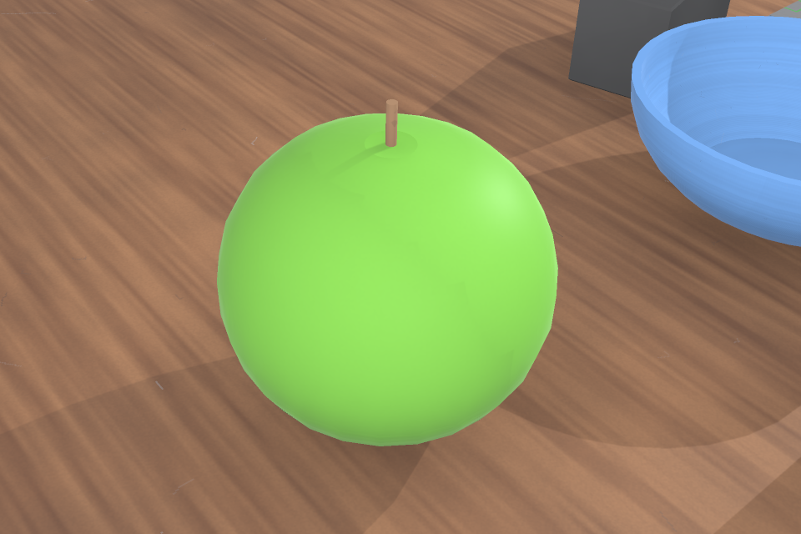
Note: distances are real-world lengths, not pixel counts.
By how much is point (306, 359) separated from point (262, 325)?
1.2cm

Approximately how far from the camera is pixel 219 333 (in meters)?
0.273

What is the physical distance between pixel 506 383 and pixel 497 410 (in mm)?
39

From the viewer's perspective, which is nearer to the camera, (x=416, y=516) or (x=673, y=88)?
(x=416, y=516)

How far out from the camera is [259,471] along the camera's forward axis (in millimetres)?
235

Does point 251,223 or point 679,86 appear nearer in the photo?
point 251,223

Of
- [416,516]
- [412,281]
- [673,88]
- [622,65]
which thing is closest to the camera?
[412,281]

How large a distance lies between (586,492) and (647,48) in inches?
6.55

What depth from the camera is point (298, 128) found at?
36.1cm

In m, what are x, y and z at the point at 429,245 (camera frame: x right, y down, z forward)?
(0.006, -0.004, 0.197)

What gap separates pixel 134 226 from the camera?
31.1 centimetres

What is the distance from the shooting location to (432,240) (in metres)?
0.198

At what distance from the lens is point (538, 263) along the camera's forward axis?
0.699 feet

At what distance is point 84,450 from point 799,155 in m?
0.259

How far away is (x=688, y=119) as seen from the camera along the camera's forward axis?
350 millimetres

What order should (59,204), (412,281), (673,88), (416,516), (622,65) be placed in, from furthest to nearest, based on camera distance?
(622,65) > (673,88) > (59,204) > (416,516) > (412,281)

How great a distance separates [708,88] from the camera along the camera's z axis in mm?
357

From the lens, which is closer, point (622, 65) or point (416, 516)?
point (416, 516)

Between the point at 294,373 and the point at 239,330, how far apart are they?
0.018 m

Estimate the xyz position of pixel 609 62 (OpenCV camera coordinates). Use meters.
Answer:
(0.082, -0.080, 0.382)

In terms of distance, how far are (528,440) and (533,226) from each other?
6.1 cm

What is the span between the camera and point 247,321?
0.210 metres

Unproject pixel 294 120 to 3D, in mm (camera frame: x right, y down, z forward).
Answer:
(-39, -55, 366)
